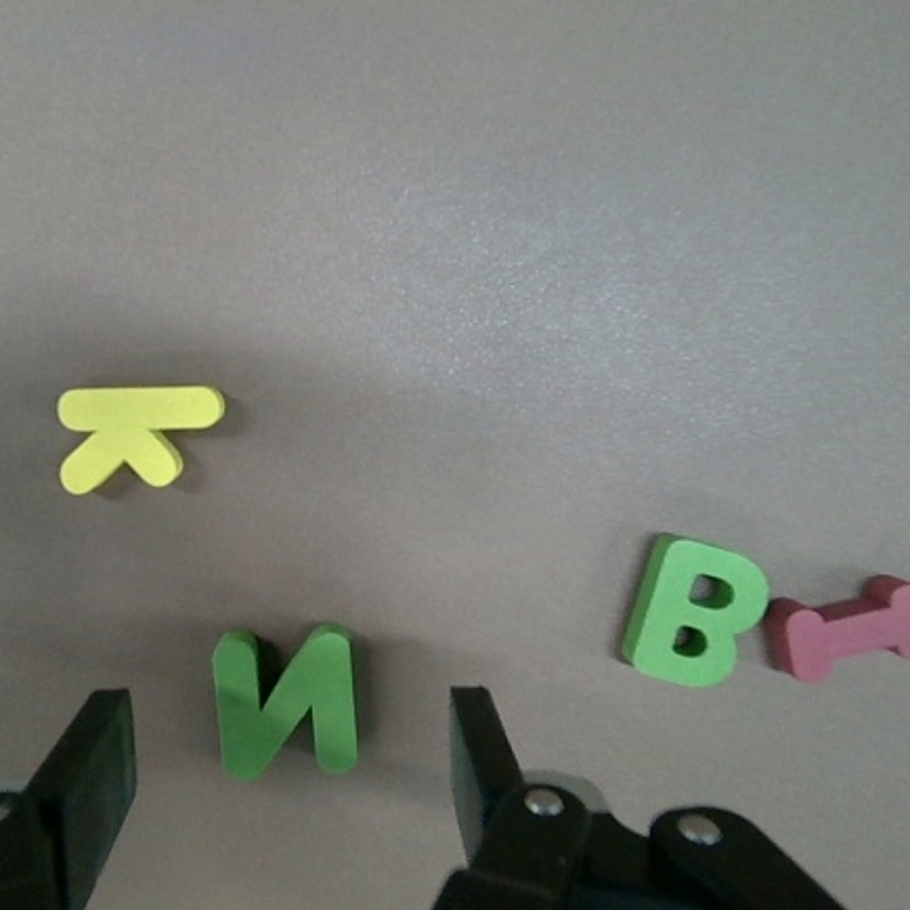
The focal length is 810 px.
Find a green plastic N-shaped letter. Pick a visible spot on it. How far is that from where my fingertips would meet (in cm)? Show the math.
Where the fingertips would meet: at (290, 722), depth ≈ 16.4 cm
Green plastic N-shaped letter: at (313, 684), depth ≈ 17.4 cm
Forward = object depth − fingertip depth = 17.4 − 16.4 = 1.0 cm
Right of the fingertips ≈ 0.4 cm
Down from the fingertips ≈ -0.4 cm
Total distance = √(forward² + right² + down²) = √(1.0² + 0.4² + (-0.4)²) = 1.1 cm
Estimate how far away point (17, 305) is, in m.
0.172
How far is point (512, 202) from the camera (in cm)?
17.3
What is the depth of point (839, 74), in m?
0.172
